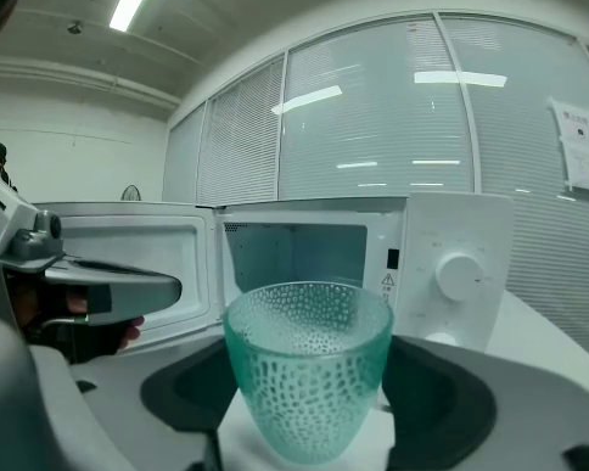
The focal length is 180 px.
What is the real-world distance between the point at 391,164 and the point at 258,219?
76.3 centimetres

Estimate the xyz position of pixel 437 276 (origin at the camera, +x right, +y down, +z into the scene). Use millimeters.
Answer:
(117, 33, 124)

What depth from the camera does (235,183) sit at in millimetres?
1398

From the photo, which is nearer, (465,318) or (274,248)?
(465,318)

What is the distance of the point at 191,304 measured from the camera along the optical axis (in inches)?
12.81

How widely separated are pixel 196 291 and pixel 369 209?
1.112 feet

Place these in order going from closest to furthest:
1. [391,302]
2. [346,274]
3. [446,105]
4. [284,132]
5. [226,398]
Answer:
[226,398], [391,302], [346,274], [446,105], [284,132]

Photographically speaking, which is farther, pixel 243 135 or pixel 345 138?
pixel 243 135

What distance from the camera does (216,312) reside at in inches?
13.93

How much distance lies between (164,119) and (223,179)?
212.2cm

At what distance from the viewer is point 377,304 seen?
83 millimetres

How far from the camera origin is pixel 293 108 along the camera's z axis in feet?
3.544

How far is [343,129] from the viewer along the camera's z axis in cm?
89.8

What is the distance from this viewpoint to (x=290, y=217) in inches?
10.26

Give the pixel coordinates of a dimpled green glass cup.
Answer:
(309, 370)

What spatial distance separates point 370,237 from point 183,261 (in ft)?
1.051

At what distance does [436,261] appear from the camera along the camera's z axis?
0.130 metres

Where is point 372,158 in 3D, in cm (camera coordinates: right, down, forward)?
(37.7, -38.0, 82.0)
